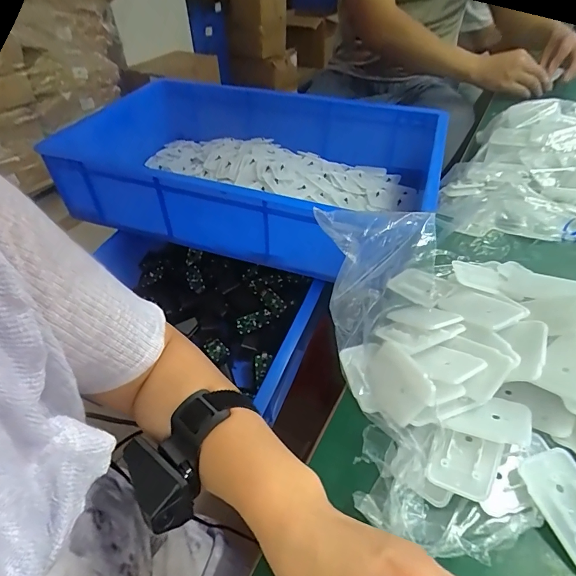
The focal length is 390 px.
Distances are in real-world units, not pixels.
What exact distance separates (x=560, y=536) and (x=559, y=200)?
37.2 centimetres

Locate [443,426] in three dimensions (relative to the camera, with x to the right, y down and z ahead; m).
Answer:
(0.118, 0.105, 0.294)

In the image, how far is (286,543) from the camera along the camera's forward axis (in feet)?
0.673

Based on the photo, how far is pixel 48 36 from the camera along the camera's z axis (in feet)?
4.499

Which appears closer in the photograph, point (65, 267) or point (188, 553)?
point (65, 267)

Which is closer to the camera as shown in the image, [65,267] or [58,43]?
[65,267]

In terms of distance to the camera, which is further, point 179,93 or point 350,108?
point 179,93

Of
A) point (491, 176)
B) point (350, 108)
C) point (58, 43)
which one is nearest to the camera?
point (491, 176)

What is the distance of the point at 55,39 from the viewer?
1.382 meters

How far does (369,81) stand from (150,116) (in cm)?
48.3

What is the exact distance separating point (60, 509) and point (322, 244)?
430mm

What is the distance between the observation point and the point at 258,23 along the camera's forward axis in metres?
1.890

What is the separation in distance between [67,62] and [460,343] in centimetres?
169.3

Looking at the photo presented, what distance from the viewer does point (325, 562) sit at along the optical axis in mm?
192

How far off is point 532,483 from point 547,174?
0.360 m

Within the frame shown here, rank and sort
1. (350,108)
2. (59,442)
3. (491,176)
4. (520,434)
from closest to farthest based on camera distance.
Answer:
(59,442) < (520,434) < (491,176) < (350,108)

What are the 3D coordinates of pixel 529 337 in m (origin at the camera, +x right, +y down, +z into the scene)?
(0.200, 0.041, 0.322)

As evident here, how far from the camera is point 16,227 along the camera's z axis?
21.0 cm

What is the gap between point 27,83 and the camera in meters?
1.391

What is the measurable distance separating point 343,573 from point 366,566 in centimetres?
1.1

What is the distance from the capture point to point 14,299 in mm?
195

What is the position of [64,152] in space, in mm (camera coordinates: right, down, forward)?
(-346, -210, 602)

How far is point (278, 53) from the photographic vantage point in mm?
2026
